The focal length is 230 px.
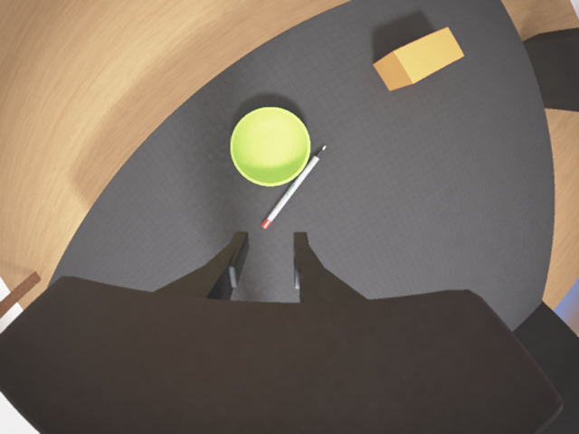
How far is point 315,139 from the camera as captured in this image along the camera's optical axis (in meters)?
0.31

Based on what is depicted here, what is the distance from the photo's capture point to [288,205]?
13.43 inches

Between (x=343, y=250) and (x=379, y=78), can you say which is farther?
(x=343, y=250)

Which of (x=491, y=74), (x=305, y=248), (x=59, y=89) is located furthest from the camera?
(x=59, y=89)

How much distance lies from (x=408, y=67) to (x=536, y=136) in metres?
0.43

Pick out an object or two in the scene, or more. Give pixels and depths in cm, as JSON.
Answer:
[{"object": "block", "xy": [418, 59], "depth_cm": 20.4}, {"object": "bowl", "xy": [270, 146], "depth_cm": 30.6}, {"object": "pen", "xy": [292, 188], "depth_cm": 32.3}]

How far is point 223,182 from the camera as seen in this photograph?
32.6cm

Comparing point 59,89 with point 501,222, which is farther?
point 59,89

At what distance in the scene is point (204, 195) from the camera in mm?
332

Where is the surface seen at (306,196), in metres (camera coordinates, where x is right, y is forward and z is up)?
(0.024, 0.337, 0.030)

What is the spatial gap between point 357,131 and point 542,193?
55.5 centimetres

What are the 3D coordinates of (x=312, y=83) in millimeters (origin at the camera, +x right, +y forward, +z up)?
(31, 279, 181)

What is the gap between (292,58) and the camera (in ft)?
0.87

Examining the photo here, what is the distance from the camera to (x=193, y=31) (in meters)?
0.84

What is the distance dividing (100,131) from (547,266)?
2193 millimetres

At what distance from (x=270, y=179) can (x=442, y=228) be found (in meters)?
0.32

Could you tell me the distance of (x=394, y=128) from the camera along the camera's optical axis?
0.990ft

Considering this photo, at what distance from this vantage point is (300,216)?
34.8 centimetres
